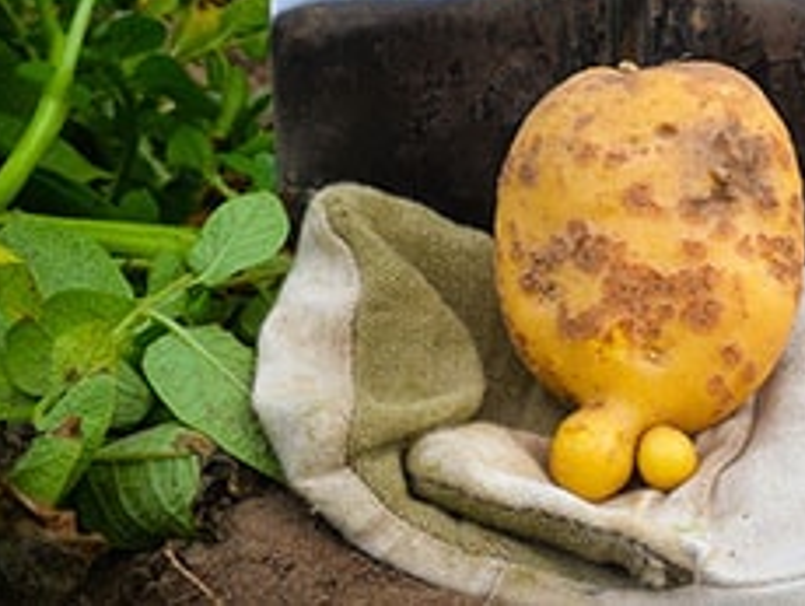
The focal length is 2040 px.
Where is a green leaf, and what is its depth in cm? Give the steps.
Location: (211, 390)
Edge pixels: (169, 334), (278, 478)
Span in pixels = √((278 − 169)² + (478 − 334)²) = 181 px
True span ≈ 5.4 cm
Depth = focal length × true span ÷ span in pixels = 2040 × 5.4 ÷ 181 = 60.9 cm
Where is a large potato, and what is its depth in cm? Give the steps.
Location: (649, 253)
Edge pixels: (607, 495), (677, 64)
Span in pixels = √((677 − 607)² + (495 − 64)²) = 437 px
True span ≈ 13.4 cm
Depth = focal length × true span ÷ span in pixels = 2040 × 13.4 ÷ 437 = 62.6 cm
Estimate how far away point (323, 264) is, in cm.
65.8
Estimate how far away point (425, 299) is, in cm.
66.5
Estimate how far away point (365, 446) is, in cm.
59.5
